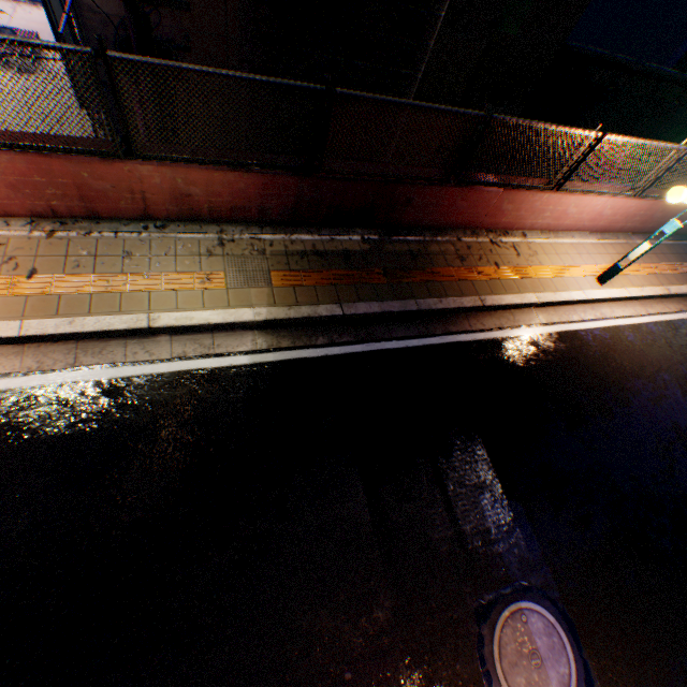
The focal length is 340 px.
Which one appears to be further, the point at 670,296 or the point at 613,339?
the point at 670,296

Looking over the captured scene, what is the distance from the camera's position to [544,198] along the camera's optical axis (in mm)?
7148

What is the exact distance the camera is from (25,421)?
3.88 metres

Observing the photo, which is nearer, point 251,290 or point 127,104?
point 127,104

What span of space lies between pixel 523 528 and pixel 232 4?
662 inches

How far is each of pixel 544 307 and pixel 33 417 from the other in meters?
8.48

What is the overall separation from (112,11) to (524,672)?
1872cm

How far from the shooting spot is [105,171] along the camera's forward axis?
4.61 m

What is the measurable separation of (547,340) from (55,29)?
1785 cm

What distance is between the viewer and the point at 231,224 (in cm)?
581

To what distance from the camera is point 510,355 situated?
6.21 m

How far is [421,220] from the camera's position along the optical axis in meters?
6.86

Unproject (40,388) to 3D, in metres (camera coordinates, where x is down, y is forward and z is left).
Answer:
(0.53, 4.09, 3.61)

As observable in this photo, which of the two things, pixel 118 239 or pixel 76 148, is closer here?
pixel 76 148

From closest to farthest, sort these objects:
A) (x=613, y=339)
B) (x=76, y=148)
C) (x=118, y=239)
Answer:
(x=76, y=148) < (x=118, y=239) < (x=613, y=339)

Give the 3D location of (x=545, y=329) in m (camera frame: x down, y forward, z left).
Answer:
(-0.29, 6.81, -4.01)

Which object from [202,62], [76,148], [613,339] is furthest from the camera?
[202,62]

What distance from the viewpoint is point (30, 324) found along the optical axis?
4219 millimetres

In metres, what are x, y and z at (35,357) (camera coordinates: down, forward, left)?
(0.18, 4.23, 3.78)

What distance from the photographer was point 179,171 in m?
4.85

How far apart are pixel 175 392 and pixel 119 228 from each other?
2808 mm

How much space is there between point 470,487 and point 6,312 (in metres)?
6.39

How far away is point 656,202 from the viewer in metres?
8.24
